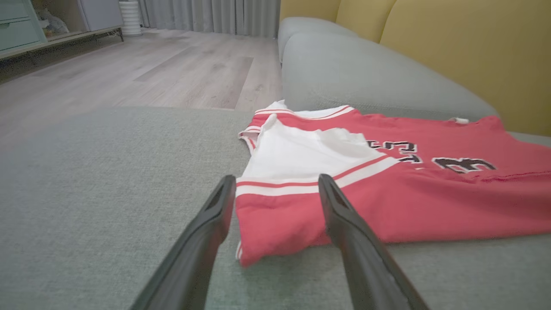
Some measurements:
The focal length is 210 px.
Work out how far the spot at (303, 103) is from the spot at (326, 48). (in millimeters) 433 millimeters.
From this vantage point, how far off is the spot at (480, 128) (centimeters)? 33.5 centimeters.
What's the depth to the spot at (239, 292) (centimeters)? 12.0 centimeters.
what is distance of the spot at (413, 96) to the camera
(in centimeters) 51.9 centimeters.
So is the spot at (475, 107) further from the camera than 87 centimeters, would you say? No.
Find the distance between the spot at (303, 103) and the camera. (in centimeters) 56.1 centimeters.
